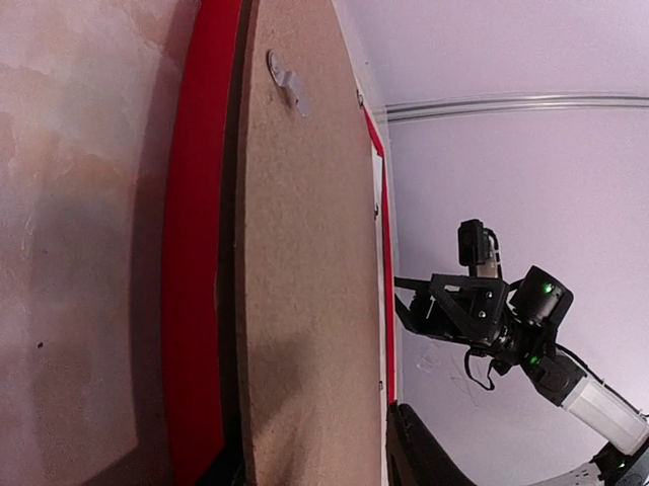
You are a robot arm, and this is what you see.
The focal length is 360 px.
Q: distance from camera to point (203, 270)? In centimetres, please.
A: 9 centimetres, roughly.
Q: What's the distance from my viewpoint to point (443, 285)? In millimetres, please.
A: Roughly 348 millimetres.
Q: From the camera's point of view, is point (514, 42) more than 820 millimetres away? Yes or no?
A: No
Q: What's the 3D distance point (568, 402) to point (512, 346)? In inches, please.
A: I'd say 5 inches.
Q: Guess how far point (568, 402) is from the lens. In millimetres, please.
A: 354 millimetres.
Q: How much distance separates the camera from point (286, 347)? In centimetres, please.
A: Depth: 10 centimetres.
